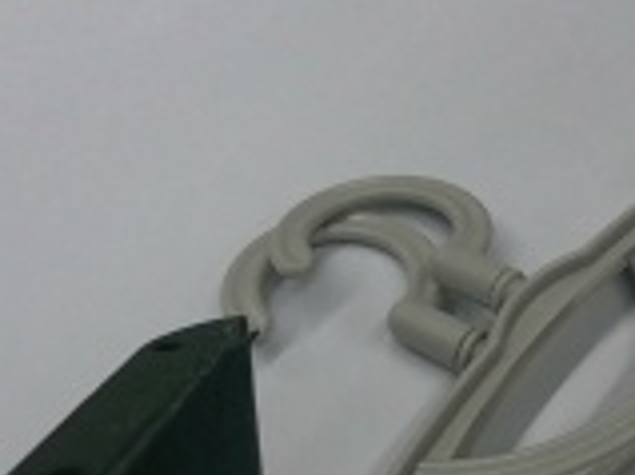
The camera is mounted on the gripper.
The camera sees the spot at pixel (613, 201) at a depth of 27.0 centimeters.
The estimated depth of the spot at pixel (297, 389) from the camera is 23.6 centimeters.
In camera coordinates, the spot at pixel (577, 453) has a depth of 18.8 centimeters.
